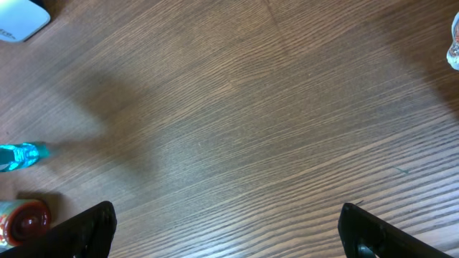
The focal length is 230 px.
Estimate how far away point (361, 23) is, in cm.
24.4
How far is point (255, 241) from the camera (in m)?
0.29
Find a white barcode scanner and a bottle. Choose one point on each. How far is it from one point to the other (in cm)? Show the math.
White barcode scanner: at (24, 15), depth ≈ 32.1 cm
Bottle: at (19, 155), depth ≈ 34.1 cm
Offset across the image ≈ 19.9 cm
Depth offset = 34.1 − 32.1 = 2.0 cm
Straight-line distance = √(offset across the image² + depth offset²) = √(19.9² + 2.0²) = 20.0 cm
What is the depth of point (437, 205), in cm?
23.7
